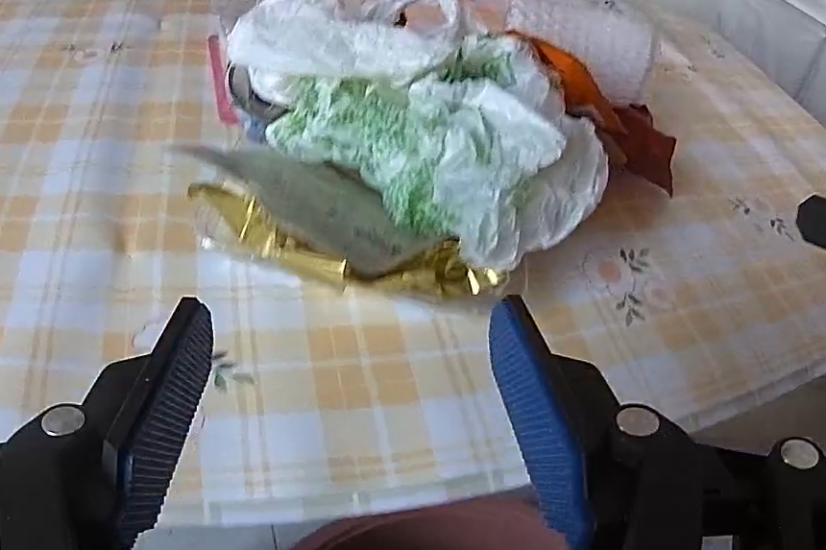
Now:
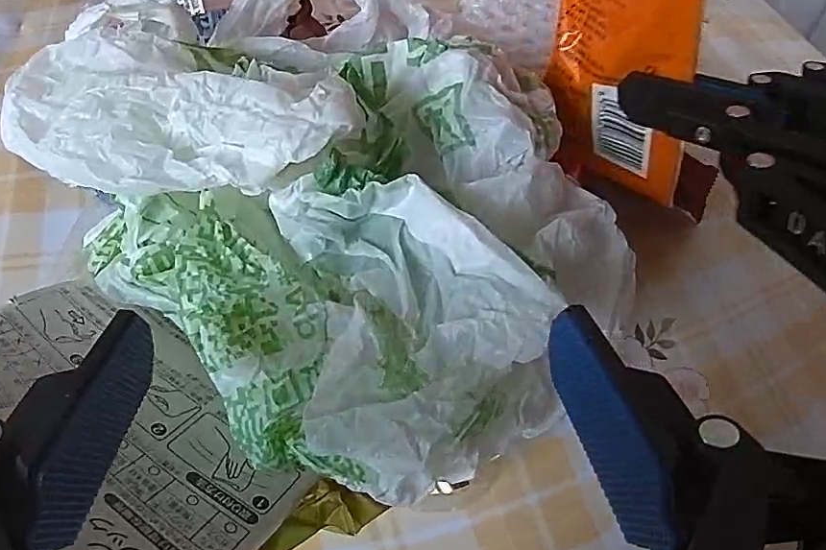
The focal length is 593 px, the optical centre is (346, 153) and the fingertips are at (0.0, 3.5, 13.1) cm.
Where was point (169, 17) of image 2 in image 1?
[335, 2]
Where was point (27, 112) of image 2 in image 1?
[261, 34]
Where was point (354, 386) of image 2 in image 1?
[460, 162]
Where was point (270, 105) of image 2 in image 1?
[414, 40]
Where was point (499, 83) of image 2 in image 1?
[532, 54]
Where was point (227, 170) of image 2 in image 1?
[392, 68]
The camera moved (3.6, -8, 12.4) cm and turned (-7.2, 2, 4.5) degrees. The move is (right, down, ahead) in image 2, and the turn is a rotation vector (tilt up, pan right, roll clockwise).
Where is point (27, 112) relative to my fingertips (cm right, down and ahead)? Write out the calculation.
Match in image 1: (261, 34)
Lens distortion: too large to triangulate
Estimated depth ≈ 16.0 cm
Right of the camera ≈ -9.6 cm
Down from the camera ≈ -1.2 cm
From the fingertips = (right, down, depth) − fingertips = (-9.6, -1.2, 16.0) − (0.0, 3.5, 13.1) = (-9.6, -4.7, 2.9) cm
If I closed now, would that point be between the fingertips? no
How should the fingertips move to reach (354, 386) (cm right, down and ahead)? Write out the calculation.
Match in image 1: (460, 162)
Lens distortion: small
Corrected for the turn = (460, 162) rotated by (7.2, -2, -4.5) degrees = (437, 79)
Shift in y = 79 − 386 = -307 px
Pixels from centre = 79 − 153 = -74 px
Depth = (focal length × move down − pixels from centre × move ahead) ÷ shift = (593 × (-8) − (-74) × 12.4) ÷ (-307) = (-4744 − (-917.6)) ÷ (-307) = -3826.4 ÷ (-307) = 12.5 cm
Right of the camera ≈ 0.2 cm
Down from the camera ≈ 5.2 cm
From the fingertips = (right, down, depth) − fingertips = (0.2, 5.2, 12.5) − (0.0, 3.5, 13.1) = (0.2, 1.7, -0.6) cm
If I closed now, would that point be between the fingertips? maybe
